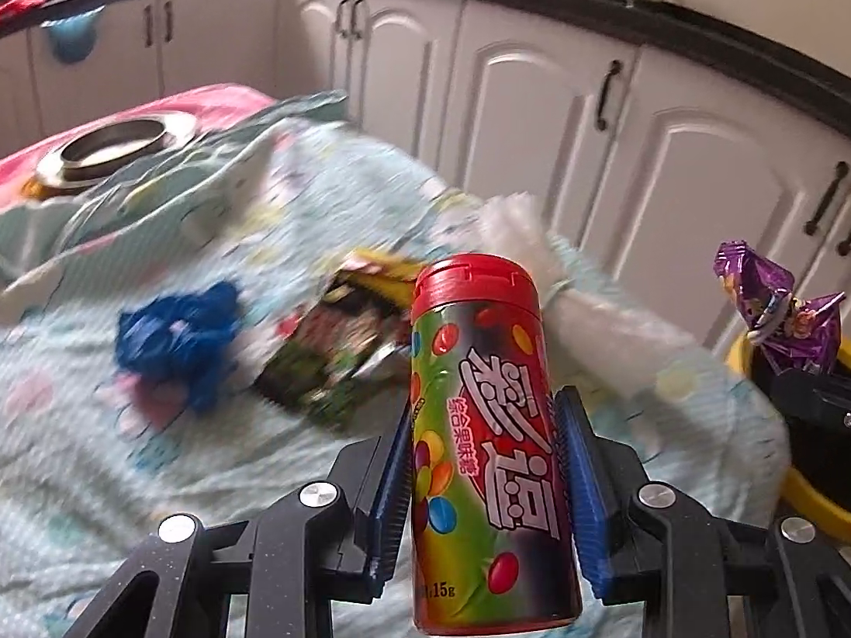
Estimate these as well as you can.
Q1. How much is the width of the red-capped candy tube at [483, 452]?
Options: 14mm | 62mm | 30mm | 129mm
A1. 30mm

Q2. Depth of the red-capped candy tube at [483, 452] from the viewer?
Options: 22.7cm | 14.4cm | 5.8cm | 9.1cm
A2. 9.1cm

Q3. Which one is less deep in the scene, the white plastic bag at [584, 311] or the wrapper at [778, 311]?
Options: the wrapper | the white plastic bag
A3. the wrapper

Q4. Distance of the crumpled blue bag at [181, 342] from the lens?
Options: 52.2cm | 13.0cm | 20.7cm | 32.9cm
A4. 20.7cm

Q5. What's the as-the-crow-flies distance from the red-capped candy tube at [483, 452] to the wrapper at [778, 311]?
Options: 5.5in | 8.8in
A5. 5.5in

